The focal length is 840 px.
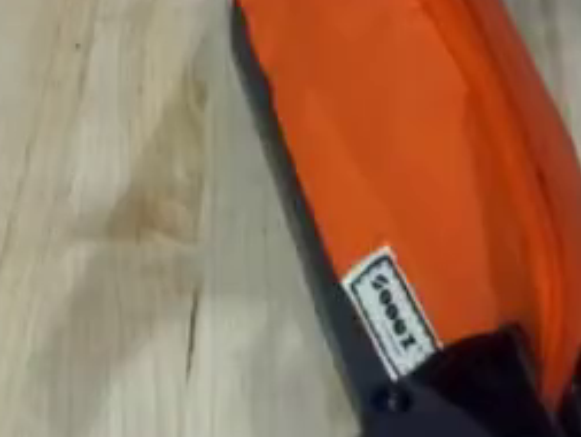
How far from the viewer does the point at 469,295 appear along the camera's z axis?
20.1 centimetres

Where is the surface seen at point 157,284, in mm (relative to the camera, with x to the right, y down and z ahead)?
(-45, 22, 285)

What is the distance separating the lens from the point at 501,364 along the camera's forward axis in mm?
168

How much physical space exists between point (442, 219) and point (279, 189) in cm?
10.2

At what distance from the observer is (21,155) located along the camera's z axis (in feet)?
1.01

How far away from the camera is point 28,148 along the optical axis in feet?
1.02

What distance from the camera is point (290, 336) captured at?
0.902ft

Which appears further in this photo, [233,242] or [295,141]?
[233,242]

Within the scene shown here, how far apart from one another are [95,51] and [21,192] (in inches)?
2.53

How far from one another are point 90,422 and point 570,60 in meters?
0.22

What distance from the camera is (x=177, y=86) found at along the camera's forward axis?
322 mm

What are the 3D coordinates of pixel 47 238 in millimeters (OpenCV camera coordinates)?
(-83, 7, 294)

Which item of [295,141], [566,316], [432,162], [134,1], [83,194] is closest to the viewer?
[566,316]

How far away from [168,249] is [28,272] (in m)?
0.05

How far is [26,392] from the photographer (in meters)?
0.27

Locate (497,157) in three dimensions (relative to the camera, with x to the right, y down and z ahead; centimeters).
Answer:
(4.9, -1.4, 19.7)

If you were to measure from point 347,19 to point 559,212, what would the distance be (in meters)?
0.08

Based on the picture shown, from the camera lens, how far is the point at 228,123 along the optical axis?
0.31m

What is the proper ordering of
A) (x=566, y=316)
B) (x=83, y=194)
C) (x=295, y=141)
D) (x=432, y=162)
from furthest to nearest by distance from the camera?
(x=83, y=194)
(x=295, y=141)
(x=432, y=162)
(x=566, y=316)

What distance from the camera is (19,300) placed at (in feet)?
0.93

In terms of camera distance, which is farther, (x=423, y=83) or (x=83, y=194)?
(x=83, y=194)

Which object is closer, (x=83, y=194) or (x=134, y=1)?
(x=83, y=194)

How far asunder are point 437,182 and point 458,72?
0.088 feet
